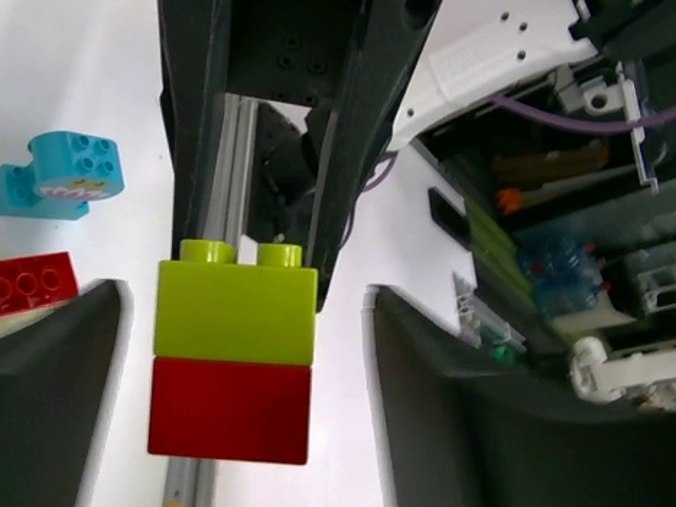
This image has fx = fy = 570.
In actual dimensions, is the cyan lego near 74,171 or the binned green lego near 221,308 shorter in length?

The binned green lego.

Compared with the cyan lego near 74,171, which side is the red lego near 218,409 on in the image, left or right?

Right.

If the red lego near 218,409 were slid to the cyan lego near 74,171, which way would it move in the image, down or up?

Up.

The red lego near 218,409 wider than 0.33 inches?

Yes.

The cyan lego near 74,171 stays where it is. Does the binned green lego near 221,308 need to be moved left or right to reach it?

Left.

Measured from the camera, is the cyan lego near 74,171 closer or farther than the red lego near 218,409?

Farther.

